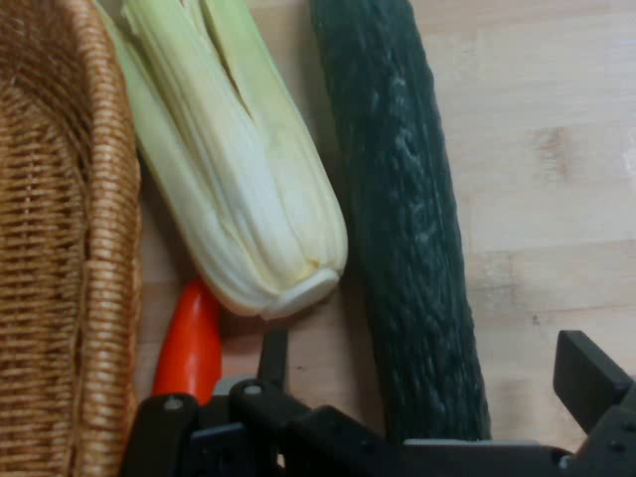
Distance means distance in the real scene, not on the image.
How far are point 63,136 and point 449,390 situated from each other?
0.187 metres

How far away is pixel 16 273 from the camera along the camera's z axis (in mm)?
248

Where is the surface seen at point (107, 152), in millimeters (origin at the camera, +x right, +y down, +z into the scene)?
(-62, -25, 179)

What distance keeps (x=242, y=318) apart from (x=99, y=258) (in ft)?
0.286

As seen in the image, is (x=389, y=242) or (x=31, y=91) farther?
(x=31, y=91)

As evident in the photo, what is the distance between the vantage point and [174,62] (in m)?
0.226

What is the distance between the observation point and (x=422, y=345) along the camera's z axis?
8.01 inches

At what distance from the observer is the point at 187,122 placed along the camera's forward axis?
22.3 cm

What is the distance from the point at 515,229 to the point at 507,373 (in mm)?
58

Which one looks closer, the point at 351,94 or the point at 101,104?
the point at 101,104

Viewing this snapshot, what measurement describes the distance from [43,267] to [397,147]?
15.0 cm

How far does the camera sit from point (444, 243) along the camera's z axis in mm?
210

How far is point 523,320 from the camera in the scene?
9.41 inches

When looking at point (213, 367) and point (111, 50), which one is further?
point (213, 367)

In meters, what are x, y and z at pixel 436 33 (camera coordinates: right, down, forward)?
(0.052, -0.090, 0.267)

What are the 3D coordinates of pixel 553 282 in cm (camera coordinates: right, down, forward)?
(9.3, 1.8, 24.1)

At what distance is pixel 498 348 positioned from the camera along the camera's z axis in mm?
238

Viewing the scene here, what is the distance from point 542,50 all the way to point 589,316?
4.51 inches

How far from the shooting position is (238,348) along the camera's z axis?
24.7cm

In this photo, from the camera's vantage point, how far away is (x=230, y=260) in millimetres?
216

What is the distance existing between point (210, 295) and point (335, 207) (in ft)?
0.205
